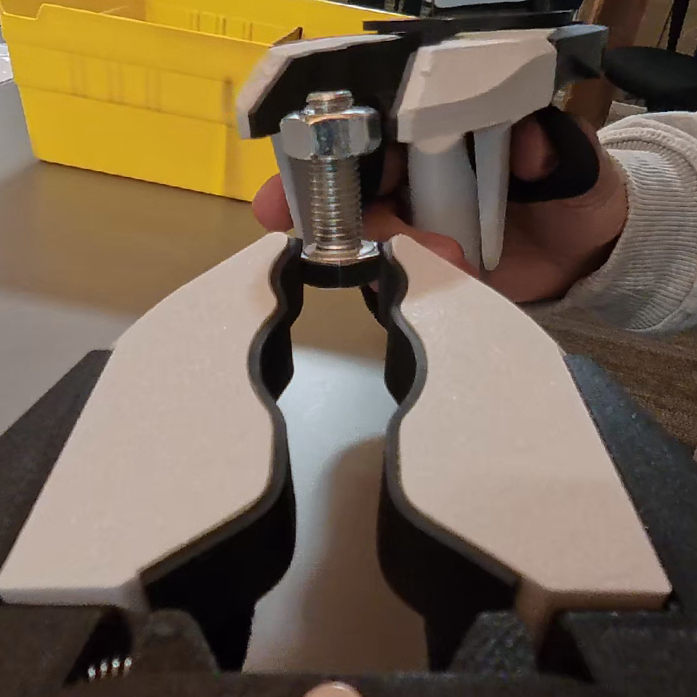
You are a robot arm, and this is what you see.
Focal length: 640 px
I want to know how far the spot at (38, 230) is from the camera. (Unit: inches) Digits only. 13.7
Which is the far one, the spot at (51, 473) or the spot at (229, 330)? spot at (229, 330)
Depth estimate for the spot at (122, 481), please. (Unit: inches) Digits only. 3.0
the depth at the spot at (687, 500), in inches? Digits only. 2.9
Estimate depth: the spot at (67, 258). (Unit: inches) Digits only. 13.0
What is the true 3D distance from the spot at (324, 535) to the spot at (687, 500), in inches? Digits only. 6.2
